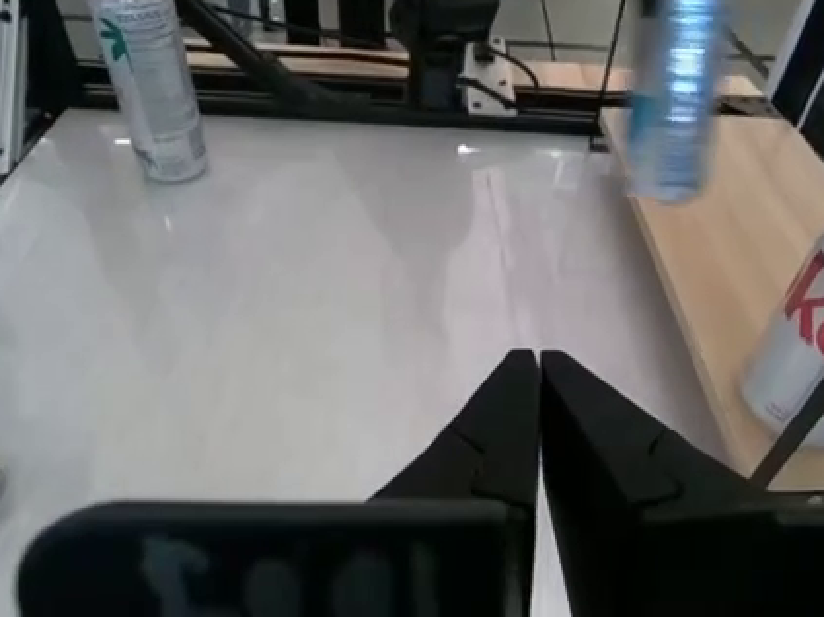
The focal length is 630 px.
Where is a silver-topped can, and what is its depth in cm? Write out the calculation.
Location: (131, 2)
Edges: (113, 84), (188, 65)
Apparent size = √((188 - 113)² + (84 - 65)²) = 77 px
True size ≈ 5.6 cm
Depth = focal length × true size / apparent size = 630 × 5.6 / 77 = 45.8 cm
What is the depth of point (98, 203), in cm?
50.9
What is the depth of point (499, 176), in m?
0.60
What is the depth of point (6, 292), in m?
0.43
